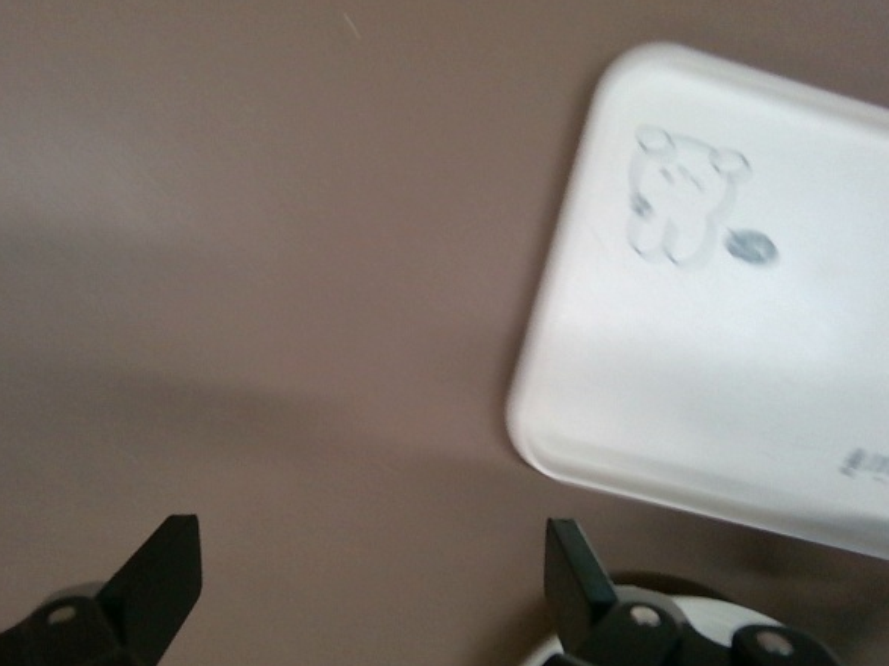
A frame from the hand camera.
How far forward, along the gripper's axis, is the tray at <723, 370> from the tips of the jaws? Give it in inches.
Estimated 5.5 in.
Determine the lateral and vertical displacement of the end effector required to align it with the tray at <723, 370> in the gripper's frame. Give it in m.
It's 0.172 m to the right and 0.030 m up.
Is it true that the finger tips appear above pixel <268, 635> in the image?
Yes.
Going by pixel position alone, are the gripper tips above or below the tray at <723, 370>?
In the photo, the gripper tips are below the tray at <723, 370>.
